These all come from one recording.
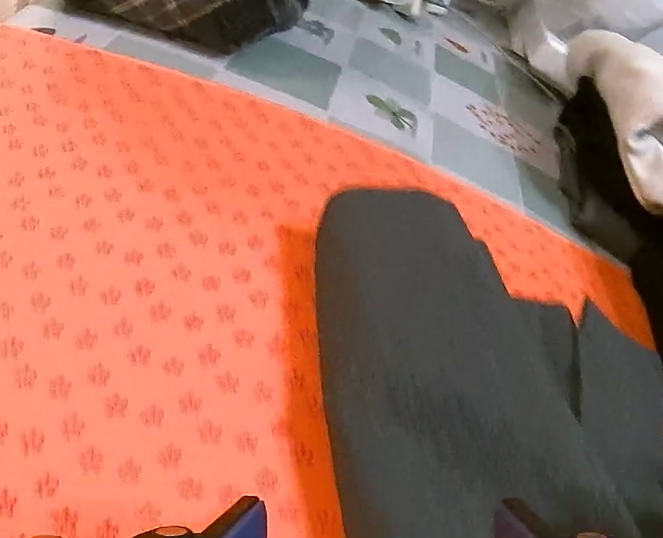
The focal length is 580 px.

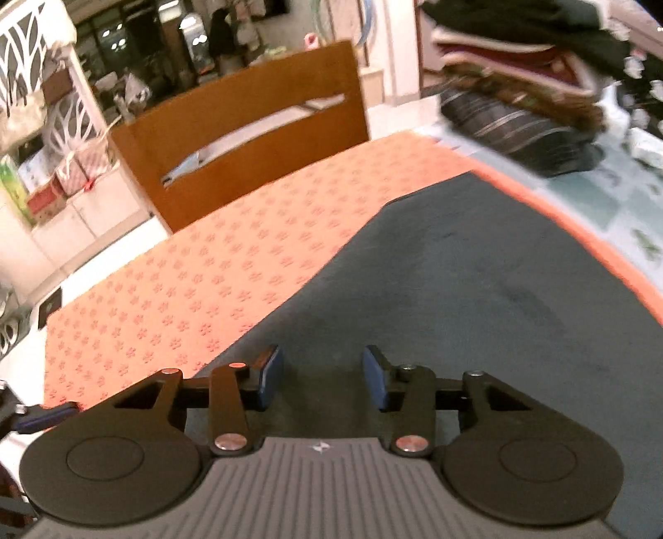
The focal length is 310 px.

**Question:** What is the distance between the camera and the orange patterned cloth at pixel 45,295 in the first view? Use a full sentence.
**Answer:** The estimated depth of the orange patterned cloth at pixel 45,295 in the first view from the camera is 26.4 cm.

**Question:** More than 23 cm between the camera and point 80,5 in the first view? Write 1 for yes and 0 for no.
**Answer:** 1

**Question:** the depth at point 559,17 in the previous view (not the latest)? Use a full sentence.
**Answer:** The range from the camera to point 559,17 in the previous view (not the latest) is 74.9 cm.

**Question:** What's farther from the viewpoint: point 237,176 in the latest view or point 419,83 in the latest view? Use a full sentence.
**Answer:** In terms of distance to the camera, between point 237,176 in the latest view and point 419,83 in the latest view the larger belongs to point 419,83 in the latest view.

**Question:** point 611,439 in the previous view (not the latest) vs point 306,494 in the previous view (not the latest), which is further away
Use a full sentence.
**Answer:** From the camera's viewpoint, the farther of point 611,439 in the previous view (not the latest) and point 306,494 in the previous view (not the latest) is point 611,439 in the previous view (not the latest).

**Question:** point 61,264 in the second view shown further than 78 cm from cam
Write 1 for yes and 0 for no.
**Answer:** 1

